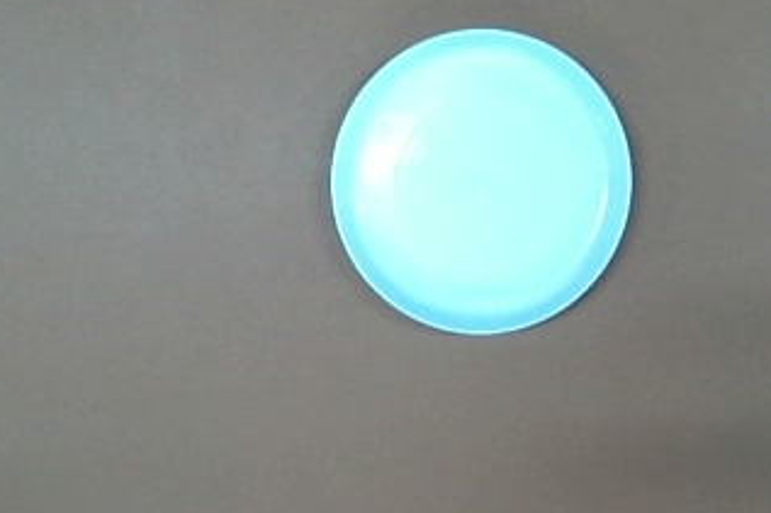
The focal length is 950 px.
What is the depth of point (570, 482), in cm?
62.9
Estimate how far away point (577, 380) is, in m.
0.618
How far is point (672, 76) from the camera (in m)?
0.583
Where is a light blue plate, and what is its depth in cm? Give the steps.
Location: (482, 154)
Edge pixels: (481, 30), (481, 334)
Span in pixels = 334 - 30 = 304 px
Physical span ≈ 18.7 cm
Distance from the camera = focal length × physical span / span in pixels = 950 × 18.7 / 304 = 58.4 cm
